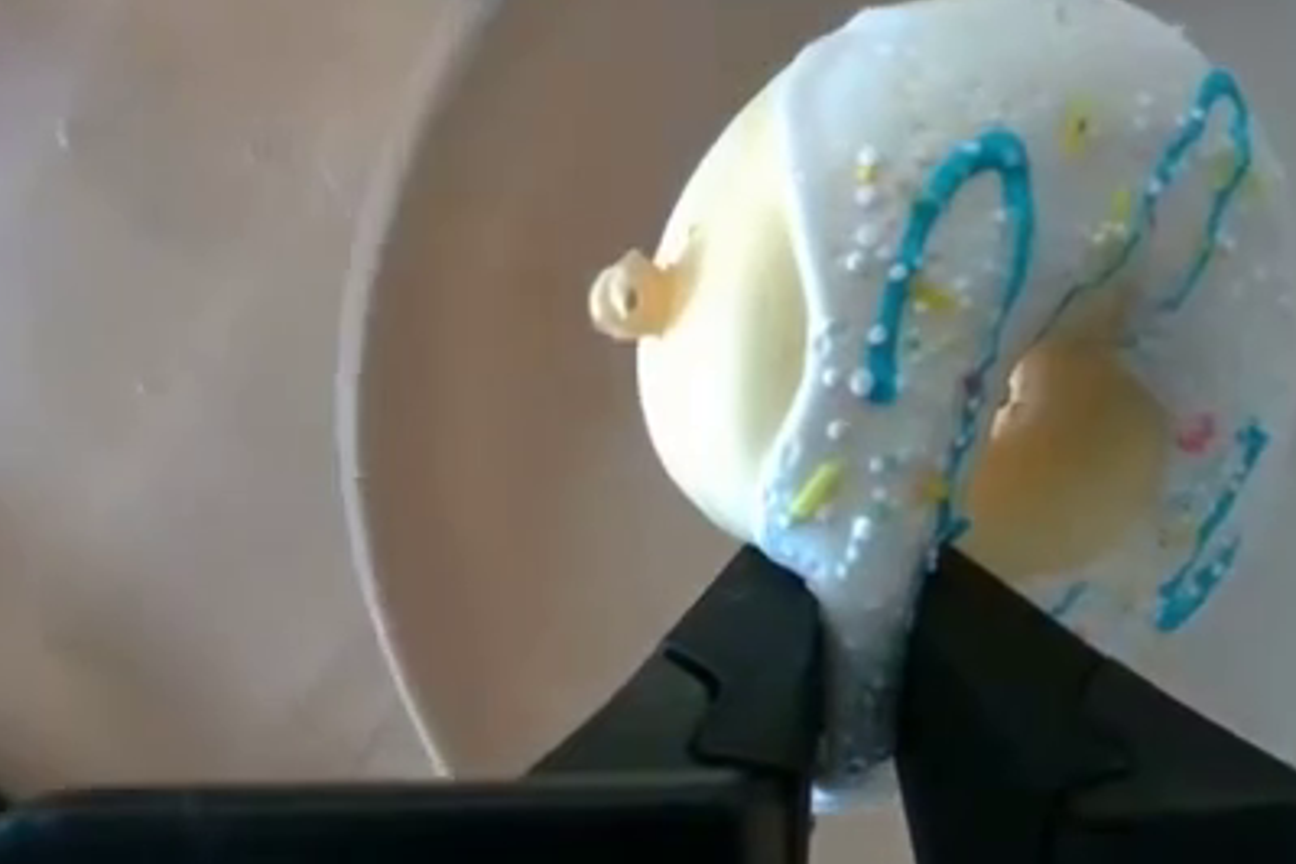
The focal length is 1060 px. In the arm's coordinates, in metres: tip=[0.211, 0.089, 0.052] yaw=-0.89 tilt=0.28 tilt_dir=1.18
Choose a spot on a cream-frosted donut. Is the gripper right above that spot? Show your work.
Cream-frosted donut: pixel (992, 388)
Spot straight below the gripper: (889, 478)
Offset right in the picture ≈ 0.011 m
Offset up in the picture ≈ 0.022 m
Picture right, in the arm's axes = (cos(yaw), sin(yaw)) = (cos(-0.89), sin(-0.89)) = (0.629, -0.777)
Picture up, in the arm's axes = (-sin(yaw), cos(yaw)) = (0.777, 0.629)
Move = offset right × picture right + offset up × picture up = 0.011 × (0.629, -0.777) + 0.022 × (0.777, 0.629) = (0.024, 0.005) m
Goal = tip + move = (0.211, 0.089) + (0.024, 0.005) = (0.235, 0.094) m
Distance to move = √(0.024² + 0.005²) = 0.025 m
Lined up (within 0.02 m)? 0.025 ≥ 0.02, so no
